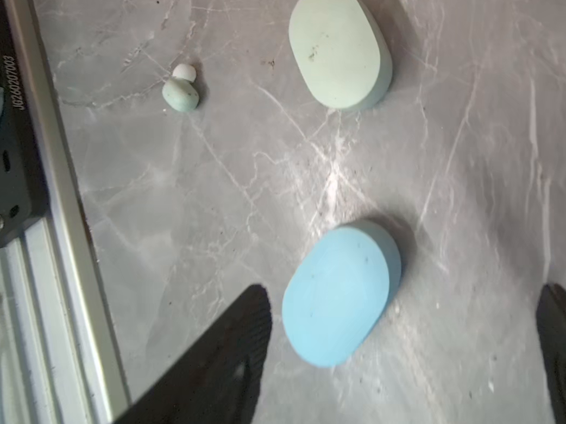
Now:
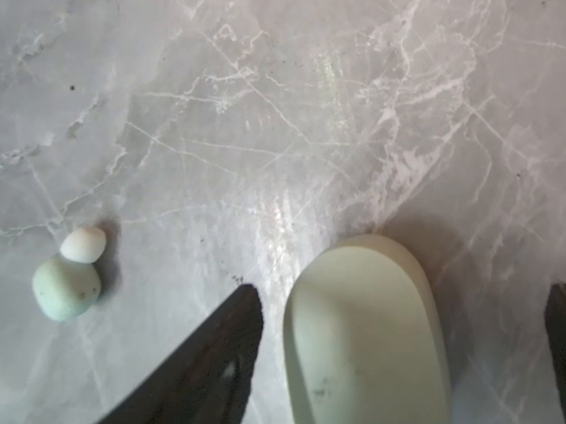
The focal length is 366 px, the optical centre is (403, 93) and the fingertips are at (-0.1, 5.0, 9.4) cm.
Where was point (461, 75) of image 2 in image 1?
out of view
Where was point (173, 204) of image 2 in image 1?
[227, 39]
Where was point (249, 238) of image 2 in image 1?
[273, 38]
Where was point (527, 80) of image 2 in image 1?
out of view
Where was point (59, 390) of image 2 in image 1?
[189, 160]
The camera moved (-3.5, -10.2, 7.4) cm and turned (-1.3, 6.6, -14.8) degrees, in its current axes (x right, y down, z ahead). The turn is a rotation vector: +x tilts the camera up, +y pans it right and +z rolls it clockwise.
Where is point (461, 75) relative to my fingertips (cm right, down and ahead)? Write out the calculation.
Match in image 1: out of view, so can't triangulate
Depth by eye ≈ 12.4 cm
Right of the camera = (x - centre x) · depth / focal length = (461 - 403) · 12.4 / 366 = 2.0 cm
Down from the camera = (y - centre y) · depth / focal length = (75 - 93) · 12.4 / 366 = -0.6 cm
From the fingertips = (right, down, depth) - fingertips = (2.0, -0.6, 12.4) - (-0.1, 5.0, 9.4) = (2.1, -5.6, 3.0) cm
Between the fingers? no
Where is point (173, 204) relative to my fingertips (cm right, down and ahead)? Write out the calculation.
Match in image 1: (227, 39)
Lens distortion: small
With the camera's turn undone = (227, 39) rotated by (1.3, -6.6, 14.8) degrees = (194, -25)
Shift in y = -25 - 204 = -229 px
Pixels from centre = -25 - 93 = -118 px
Depth = (focal length · move down - pixels from centre · move ahead) / shift = (366 · (-10.2) - (-118) · 7.4) / (-229) = (-3733.2 - (-873.2)) / (-229) = -2860 / (-229) = 12.5 cm
Right of the camera ≈ -7.9 cm
Down from the camera ≈ 3.6 cm
From the fingertips = (right, down, depth) - fingertips = (-7.9, 3.6, 12.5) - (-0.1, 5.0, 9.4) = (-7.8, -1.4, 3.1) cm
Between the fingers? no
